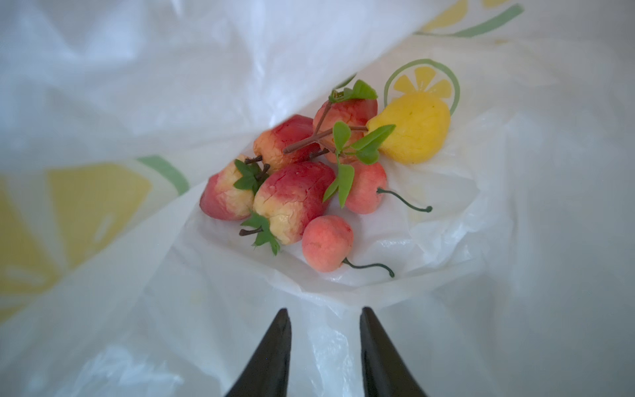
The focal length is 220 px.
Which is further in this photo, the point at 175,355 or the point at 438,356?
the point at 175,355

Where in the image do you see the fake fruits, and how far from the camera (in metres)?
(295,192), 0.175 metres

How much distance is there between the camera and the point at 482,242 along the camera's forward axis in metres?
0.162

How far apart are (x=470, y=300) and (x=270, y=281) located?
146 millimetres

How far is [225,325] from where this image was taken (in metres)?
0.176

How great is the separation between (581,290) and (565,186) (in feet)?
0.232

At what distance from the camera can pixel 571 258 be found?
0.147m

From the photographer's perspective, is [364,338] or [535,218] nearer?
[364,338]

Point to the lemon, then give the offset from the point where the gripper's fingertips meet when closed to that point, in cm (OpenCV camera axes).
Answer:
(416, 129), offset (7.2, -9.6, 7.6)

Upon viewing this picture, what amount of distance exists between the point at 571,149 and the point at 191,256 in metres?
0.334

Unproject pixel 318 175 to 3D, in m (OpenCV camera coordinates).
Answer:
(-0.004, -0.014, 0.189)

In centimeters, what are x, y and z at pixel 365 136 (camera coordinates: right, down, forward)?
(3.3, -4.3, 17.9)

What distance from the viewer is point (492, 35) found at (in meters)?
0.248

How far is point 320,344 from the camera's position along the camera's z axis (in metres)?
0.157

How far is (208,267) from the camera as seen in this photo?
0.654 feet

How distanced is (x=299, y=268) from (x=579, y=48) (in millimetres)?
332

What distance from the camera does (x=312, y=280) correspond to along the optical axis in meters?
0.176

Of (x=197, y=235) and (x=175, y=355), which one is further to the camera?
(x=197, y=235)

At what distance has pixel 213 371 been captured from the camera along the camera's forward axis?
164 mm
